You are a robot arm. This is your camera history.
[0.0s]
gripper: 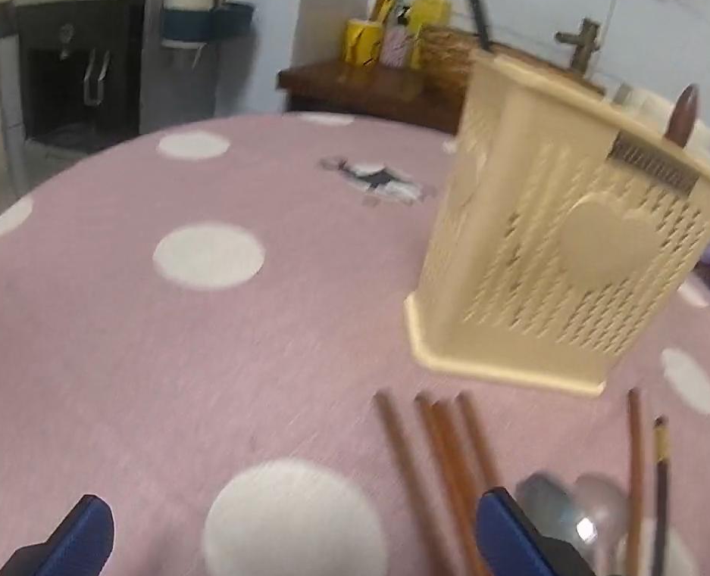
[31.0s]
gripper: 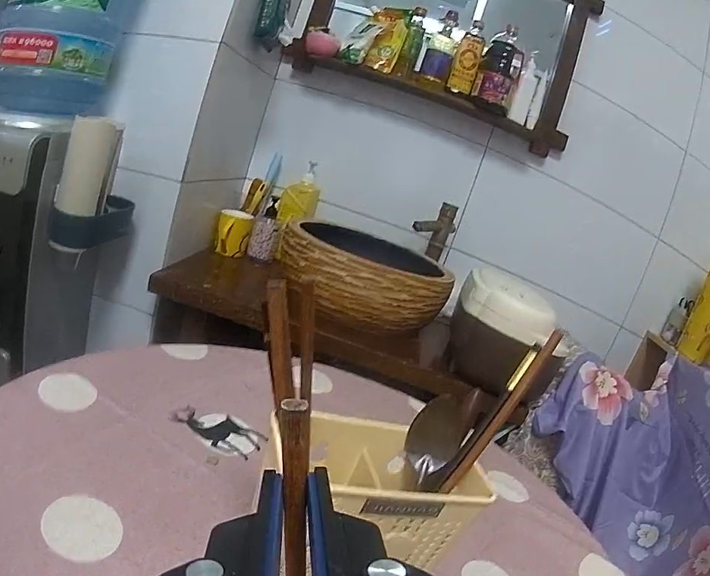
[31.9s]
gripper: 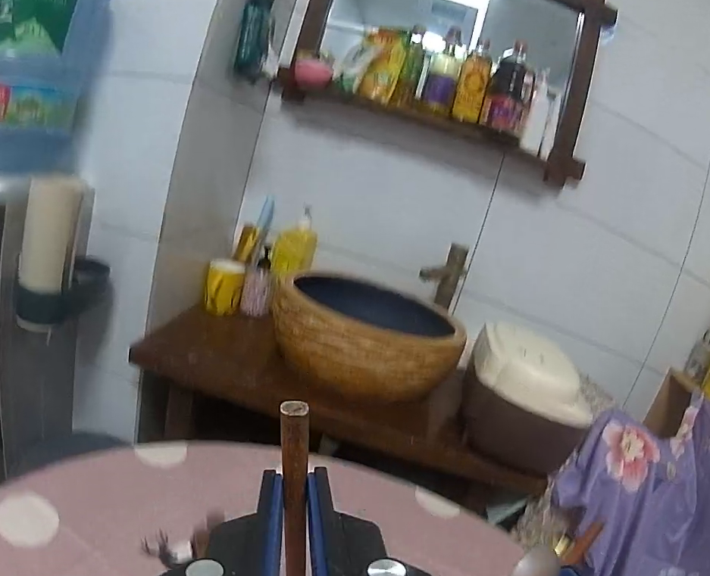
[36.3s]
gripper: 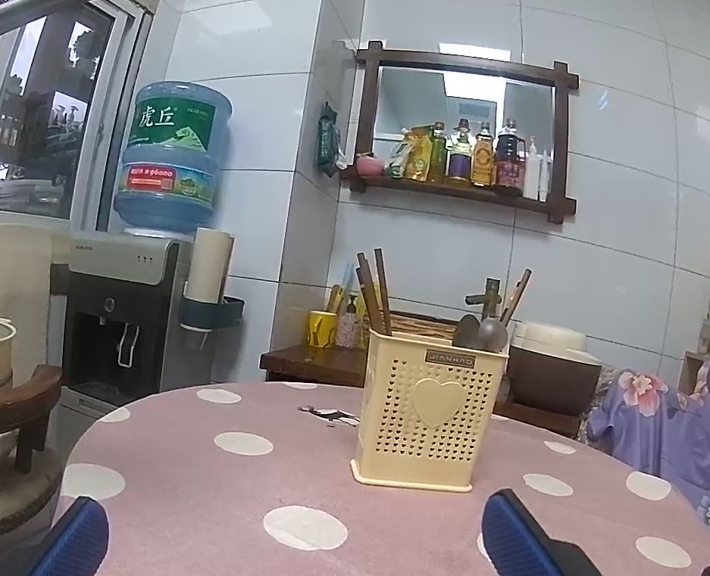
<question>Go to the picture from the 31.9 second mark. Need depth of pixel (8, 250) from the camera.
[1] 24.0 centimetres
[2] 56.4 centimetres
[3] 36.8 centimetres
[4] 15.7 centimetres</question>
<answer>2</answer>
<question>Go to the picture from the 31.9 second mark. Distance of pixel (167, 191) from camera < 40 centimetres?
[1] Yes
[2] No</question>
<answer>2</answer>
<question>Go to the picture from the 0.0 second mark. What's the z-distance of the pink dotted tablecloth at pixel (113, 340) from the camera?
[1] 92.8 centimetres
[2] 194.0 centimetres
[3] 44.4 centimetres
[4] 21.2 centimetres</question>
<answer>4</answer>
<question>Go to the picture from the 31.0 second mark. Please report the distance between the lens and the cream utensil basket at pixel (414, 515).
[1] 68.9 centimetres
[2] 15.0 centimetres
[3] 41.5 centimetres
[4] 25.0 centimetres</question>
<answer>4</answer>
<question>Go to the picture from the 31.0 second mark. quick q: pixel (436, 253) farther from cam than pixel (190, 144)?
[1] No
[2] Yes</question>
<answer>2</answer>
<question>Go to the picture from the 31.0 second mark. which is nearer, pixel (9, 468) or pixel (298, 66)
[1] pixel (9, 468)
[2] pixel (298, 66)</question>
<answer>1</answer>
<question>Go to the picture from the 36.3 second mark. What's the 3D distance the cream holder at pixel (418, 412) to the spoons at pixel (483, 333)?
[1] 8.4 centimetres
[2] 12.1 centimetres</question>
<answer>2</answer>
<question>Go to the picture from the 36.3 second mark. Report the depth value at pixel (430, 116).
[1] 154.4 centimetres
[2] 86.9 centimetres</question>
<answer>1</answer>
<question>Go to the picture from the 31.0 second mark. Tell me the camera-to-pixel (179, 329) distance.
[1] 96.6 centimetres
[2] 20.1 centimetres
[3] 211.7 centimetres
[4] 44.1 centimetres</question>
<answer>1</answer>
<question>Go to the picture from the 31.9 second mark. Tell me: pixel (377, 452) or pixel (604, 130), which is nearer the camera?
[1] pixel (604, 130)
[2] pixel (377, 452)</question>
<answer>2</answer>
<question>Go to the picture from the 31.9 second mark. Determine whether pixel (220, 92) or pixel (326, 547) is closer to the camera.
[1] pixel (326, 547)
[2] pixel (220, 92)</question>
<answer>1</answer>
